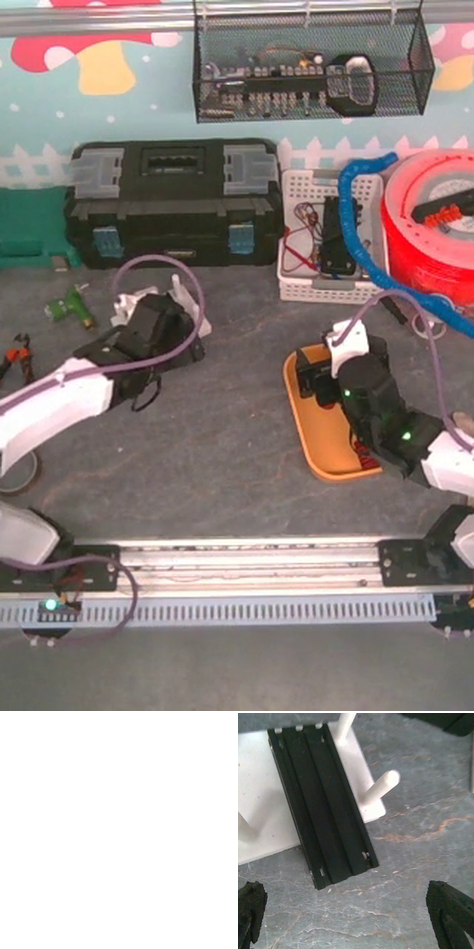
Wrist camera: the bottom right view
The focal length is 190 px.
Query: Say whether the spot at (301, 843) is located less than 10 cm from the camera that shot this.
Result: No
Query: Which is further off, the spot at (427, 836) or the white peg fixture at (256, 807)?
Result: spot at (427, 836)
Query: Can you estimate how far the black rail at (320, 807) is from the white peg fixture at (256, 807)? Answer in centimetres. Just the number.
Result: 5.9
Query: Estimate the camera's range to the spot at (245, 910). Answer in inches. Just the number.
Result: 2.7
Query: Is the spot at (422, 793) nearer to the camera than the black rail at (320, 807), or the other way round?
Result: black rail at (320, 807)
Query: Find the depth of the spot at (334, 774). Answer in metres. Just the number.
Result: 0.183
